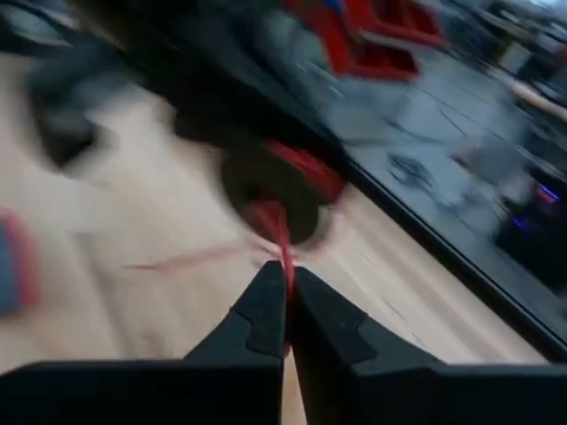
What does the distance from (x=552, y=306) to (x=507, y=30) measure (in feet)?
7.892

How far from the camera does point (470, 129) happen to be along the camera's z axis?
3.426 meters

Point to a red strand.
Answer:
(278, 236)

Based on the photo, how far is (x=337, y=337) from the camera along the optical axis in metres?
0.067

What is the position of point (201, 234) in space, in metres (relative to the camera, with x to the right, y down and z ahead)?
(-0.074, 0.020, 0.337)

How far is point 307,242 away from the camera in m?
0.183

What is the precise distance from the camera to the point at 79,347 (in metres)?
0.220

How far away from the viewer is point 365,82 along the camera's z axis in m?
3.290

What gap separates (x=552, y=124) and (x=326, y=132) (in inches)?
91.81

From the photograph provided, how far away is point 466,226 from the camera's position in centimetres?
235.6

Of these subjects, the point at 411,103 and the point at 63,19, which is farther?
the point at 411,103

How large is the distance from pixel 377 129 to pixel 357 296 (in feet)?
9.674

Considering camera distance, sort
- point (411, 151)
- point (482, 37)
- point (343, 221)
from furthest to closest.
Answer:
point (482, 37) > point (411, 151) > point (343, 221)

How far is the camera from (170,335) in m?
0.250

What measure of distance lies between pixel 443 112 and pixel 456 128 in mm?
176

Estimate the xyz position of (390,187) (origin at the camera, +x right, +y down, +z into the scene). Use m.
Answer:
(0.640, -0.154, 2.381)

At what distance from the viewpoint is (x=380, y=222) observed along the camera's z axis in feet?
1.555

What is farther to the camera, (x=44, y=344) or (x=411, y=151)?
(x=411, y=151)
